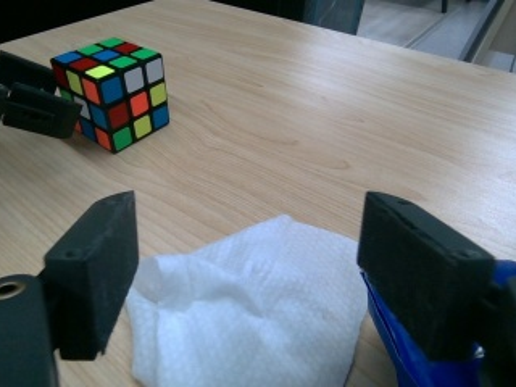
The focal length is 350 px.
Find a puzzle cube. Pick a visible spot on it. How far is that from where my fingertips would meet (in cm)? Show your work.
Where the fingertips would meet: at (247, 213), depth ≈ 11.2 cm
Puzzle cube: at (108, 73), depth ≈ 22.2 cm
Ahead = object depth - fingertip depth = 22.2 - 11.2 = 11.0 cm
Right of the fingertips ≈ -7.9 cm
Down from the fingertips ≈ -8.3 cm
Straight-line distance = √(ahead² + right² + down²) = √(11.0² + (-7.9)² + (-8.3)²) = 15.9 cm
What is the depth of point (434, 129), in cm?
27.6
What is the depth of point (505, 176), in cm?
23.3
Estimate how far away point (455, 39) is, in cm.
218.5
